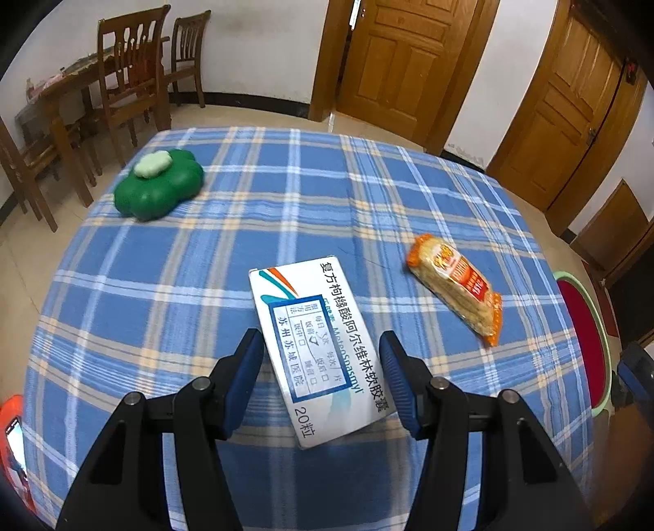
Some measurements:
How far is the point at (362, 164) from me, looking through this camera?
roughly 278 millimeters

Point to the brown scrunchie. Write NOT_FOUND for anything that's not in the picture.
NOT_FOUND

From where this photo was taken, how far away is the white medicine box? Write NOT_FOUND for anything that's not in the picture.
roughly 111 millimeters

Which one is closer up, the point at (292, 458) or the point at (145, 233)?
the point at (292, 458)

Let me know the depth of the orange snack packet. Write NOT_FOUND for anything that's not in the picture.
roughly 166 millimeters

